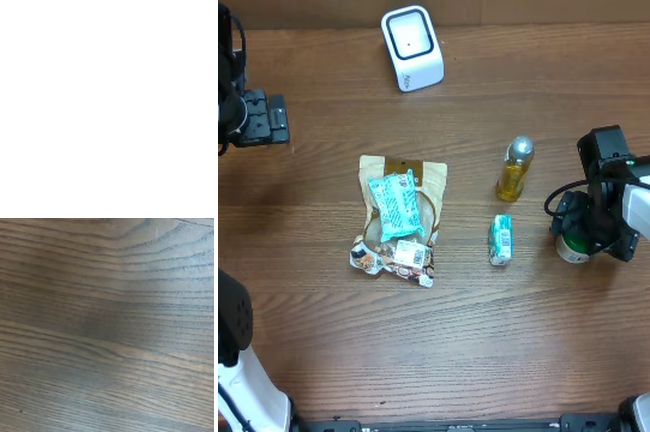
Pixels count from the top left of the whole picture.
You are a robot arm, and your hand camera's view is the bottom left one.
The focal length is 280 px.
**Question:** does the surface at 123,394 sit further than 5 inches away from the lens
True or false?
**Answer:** true

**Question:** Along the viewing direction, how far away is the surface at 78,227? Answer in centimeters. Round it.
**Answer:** 26 centimeters

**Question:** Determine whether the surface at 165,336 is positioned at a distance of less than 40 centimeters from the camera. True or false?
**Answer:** true

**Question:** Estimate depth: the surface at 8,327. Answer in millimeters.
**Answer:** 288 millimeters

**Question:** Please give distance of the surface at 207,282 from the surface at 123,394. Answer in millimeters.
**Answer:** 138 millimeters

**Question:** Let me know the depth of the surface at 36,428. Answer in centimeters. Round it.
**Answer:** 31 centimeters

